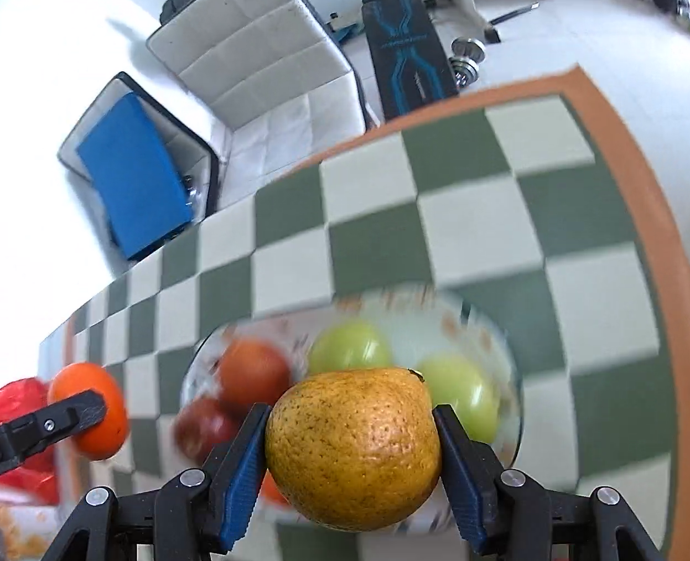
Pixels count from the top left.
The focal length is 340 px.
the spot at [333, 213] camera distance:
29cm
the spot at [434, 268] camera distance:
23cm
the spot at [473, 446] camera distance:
8cm
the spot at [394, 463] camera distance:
8cm
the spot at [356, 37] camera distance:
152cm
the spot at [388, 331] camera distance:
22cm
